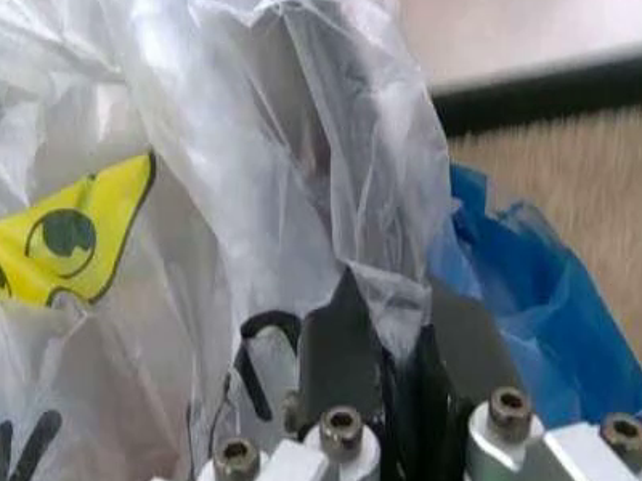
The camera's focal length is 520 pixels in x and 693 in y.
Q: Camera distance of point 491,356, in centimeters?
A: about 9.9 cm
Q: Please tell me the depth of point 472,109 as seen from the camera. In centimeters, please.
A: about 50.6 cm
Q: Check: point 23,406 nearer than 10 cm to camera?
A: no
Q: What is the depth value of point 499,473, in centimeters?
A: about 8.3 cm
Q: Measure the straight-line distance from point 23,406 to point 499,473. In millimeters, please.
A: about 121 mm
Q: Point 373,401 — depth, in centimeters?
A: about 9.2 cm
